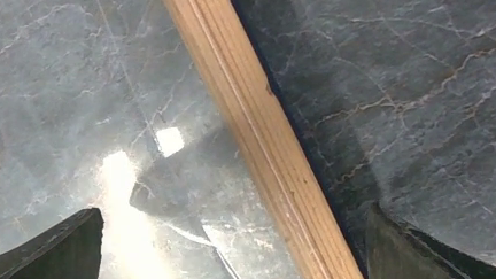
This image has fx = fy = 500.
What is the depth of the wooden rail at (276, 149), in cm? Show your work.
Physical size ≈ 1.7 cm
Edge pixels: (247, 164), (296, 140)
Size in the image = √((296 − 247)² + (164 − 140)²) = 55 px
Distance from the camera = focal length × physical size ÷ size in the image = 500 × 1.7 ÷ 55 = 15.5 cm
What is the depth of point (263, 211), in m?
0.17
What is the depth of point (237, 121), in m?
0.15
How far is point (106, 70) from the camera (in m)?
0.18
